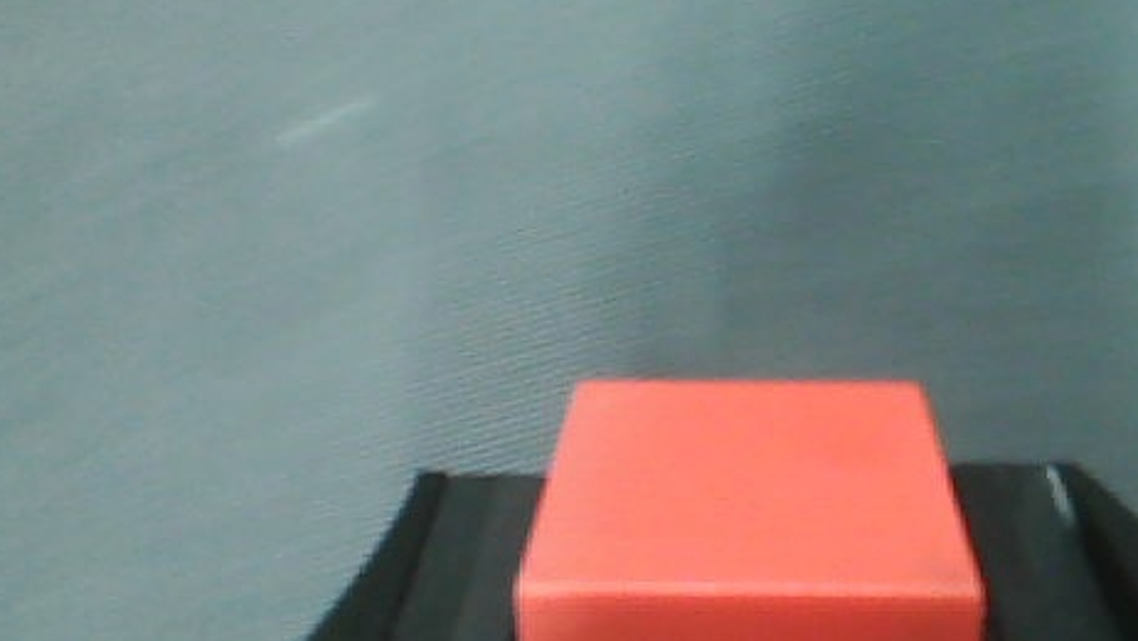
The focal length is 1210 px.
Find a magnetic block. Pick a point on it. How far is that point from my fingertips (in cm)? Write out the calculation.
Where the fingertips would meet: pixel (736, 523), depth ≈ 12.0 cm
Magnetic block: pixel (752, 600), depth ≈ 8.7 cm
Forward = object depth − fingertip depth = 8.7 − 12.0 = -3.3 cm
Right of the fingertips ≈ 0.1 cm
Down from the fingertips ≈ -0.3 cm
Total distance = √(forward² + right² + down²) = √((-3.3)² + 0.1² + (-0.3)²) = 3.3 cm
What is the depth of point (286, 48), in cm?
23.6
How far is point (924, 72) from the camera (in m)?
0.22
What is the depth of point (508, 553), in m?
0.10
